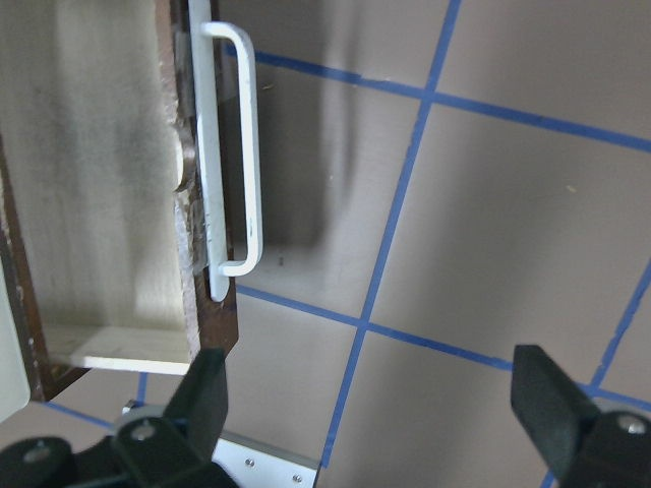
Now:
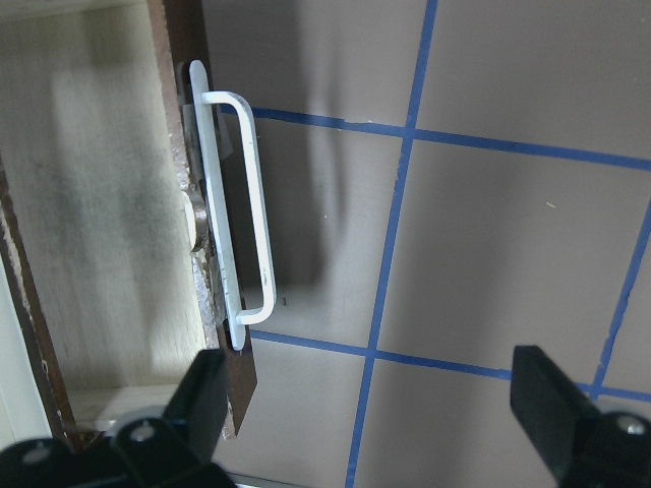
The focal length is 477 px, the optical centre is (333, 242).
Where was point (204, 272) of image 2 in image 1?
[186, 215]
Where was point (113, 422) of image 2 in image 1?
[88, 358]
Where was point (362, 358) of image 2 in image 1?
[353, 328]
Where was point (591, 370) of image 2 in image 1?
[591, 370]
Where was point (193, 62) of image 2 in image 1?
out of view
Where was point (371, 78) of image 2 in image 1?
[394, 34]
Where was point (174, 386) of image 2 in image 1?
[155, 331]
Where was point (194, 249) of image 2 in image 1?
[178, 189]
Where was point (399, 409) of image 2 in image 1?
[387, 384]
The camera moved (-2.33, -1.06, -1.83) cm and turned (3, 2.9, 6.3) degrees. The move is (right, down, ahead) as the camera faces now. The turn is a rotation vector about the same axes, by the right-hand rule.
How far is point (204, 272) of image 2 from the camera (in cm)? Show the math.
Match in image 1: (186, 215)
Lens distortion: small
Corrected for the turn = (186, 215) rotated by (-3, -2.9, -6.3) degrees = (159, 258)
Disparity in x = 159 - 204 = -45 px
Pixels from centre = 159 - 333 = -174 px
Depth = (focal length · move right - pixels from centre · move ahead) / disparity = (477 · (-2.33) - (-174) · (-1.83)) / (-45) = (-1111.41 - 318.42) / (-45) = -1429.83 / (-45) = 31.8 cm
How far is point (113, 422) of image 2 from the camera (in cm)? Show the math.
Match in image 1: (88, 358)
Lens distortion: small
Corrected for the turn = (88, 358) rotated by (-3, -2.9, -6.3) degrees = (69, 417)
Disparity in x = 69 - 113 = -44 px
Pixels from centre = 69 - 333 = -264 px
Depth = (focal length · move right - pixels from centre · move ahead) / disparity = (477 · (-2.33) - (-264) · (-1.83)) / (-44) = (-1111.41 - 483.12) / (-44) = -1594.53 / (-44) = 36.2 cm
